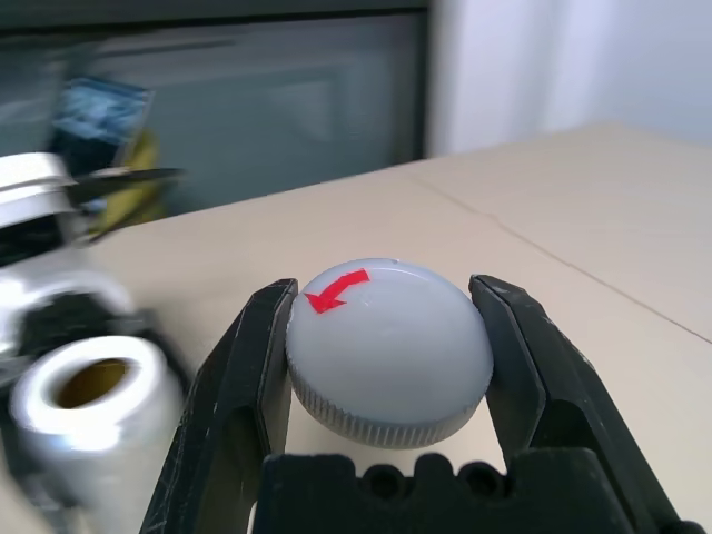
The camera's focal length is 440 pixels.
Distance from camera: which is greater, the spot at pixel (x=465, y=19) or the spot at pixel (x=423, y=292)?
The spot at pixel (x=465, y=19).
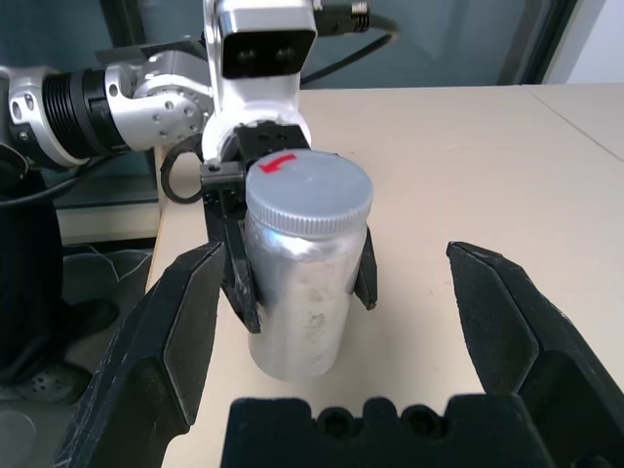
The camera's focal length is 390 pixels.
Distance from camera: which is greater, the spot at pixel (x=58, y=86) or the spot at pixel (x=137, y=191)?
The spot at pixel (x=137, y=191).
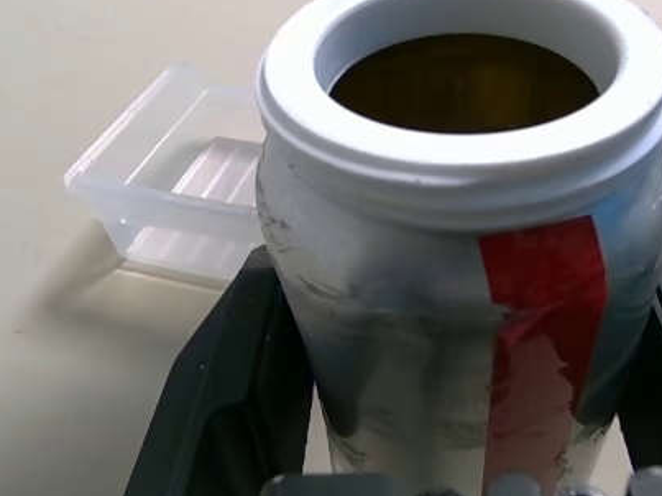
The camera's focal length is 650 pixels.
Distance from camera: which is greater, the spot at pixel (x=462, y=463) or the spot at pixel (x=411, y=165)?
The spot at pixel (x=462, y=463).
